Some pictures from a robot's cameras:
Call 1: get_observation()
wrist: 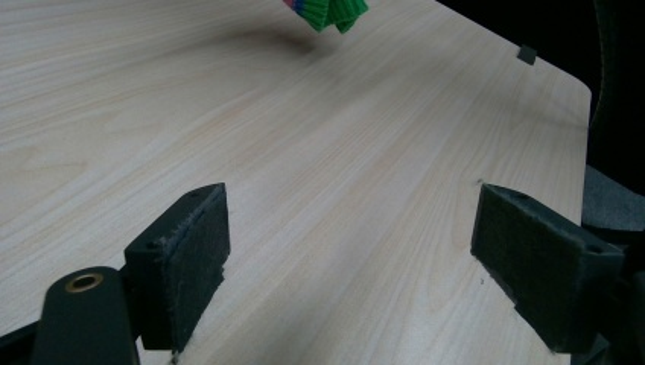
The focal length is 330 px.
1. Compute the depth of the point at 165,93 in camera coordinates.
Roughly 197mm.
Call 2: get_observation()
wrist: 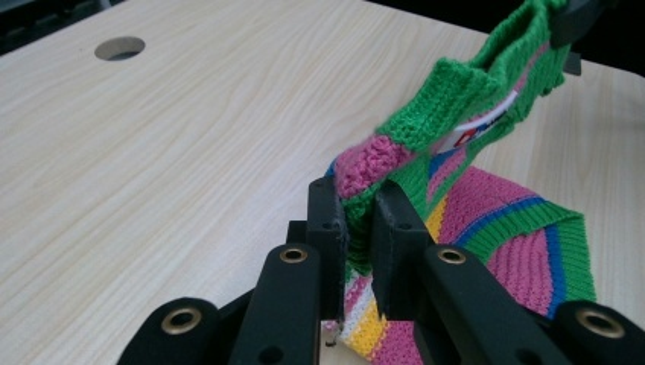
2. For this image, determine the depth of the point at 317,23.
Roughly 396mm.
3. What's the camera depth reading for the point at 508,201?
Roughly 223mm.
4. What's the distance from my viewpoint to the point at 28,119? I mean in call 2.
Roughly 276mm.
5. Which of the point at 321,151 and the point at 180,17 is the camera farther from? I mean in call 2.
The point at 180,17.
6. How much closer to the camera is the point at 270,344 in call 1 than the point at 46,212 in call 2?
94mm.
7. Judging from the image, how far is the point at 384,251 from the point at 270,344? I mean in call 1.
Roughly 72mm.
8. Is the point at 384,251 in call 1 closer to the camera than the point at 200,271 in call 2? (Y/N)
Y.
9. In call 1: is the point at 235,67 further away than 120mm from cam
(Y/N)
Y.
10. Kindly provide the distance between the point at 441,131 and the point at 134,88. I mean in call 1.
Roughly 209mm.
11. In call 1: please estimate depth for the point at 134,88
Roughly 192mm.
